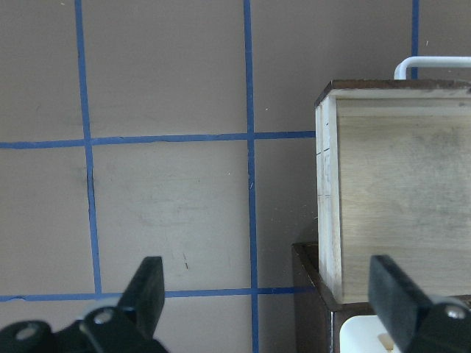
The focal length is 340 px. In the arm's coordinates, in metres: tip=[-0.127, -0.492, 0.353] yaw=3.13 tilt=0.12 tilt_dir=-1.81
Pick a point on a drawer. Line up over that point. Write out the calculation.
Drawer: pixel (397, 199)
Where the gripper would land: (248, 181)
Offset right in the image ≈ 0.170 m
Offset up in the image ≈ -0.012 m
Image right, in the arm's axes = (cos(yaw), sin(yaw)) = (cos(3.13), sin(3.13)) = (-1.000, 0.012)
Image up, in the arm's axes = (-sin(yaw), cos(yaw)) = (-0.012, -1.000)
Move = offset right · image right + offset up · image up = 0.170 · (-1.000, 0.012) + (-0.012) · (-0.012, -1.000) = (-0.170, 0.014) m
New position = tip + move = (-0.127, -0.492) + (-0.170, 0.014) = (-0.297, -0.478) m
Length of the move = √((-0.170)² + 0.014²) = 0.171 m
Lined up before the move (within 0.02 m)? 0.171 ≥ 0.02, so no
